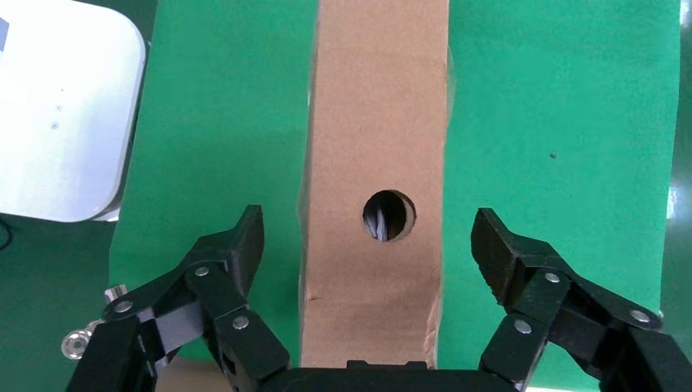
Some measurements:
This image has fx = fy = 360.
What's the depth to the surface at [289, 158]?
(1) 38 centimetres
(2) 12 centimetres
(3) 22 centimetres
(1) 38 centimetres
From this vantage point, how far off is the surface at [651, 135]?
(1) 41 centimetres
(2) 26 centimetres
(1) 41 centimetres
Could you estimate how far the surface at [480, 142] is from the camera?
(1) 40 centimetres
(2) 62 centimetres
(1) 40 centimetres
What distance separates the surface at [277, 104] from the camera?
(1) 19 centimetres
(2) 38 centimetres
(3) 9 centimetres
(2) 38 centimetres
